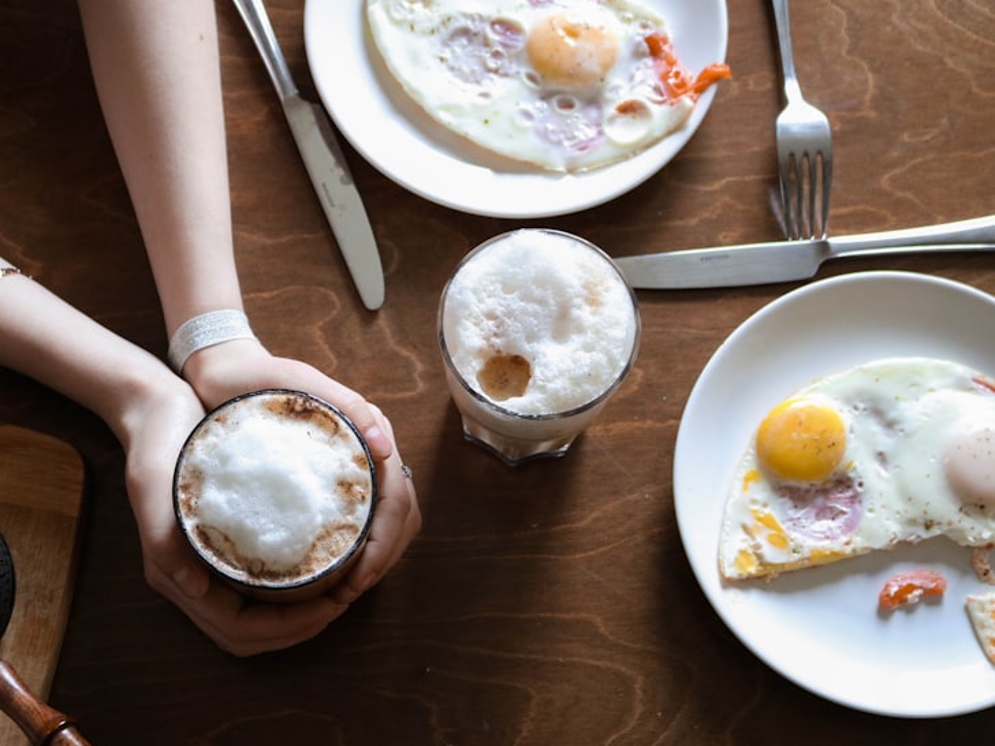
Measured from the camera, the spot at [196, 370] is 72.5 centimetres away.
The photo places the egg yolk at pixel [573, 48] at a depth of 77.5 centimetres.
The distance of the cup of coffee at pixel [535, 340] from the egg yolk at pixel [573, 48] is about 20.4 centimetres.
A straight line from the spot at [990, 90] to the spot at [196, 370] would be 44.0 centimetres long.
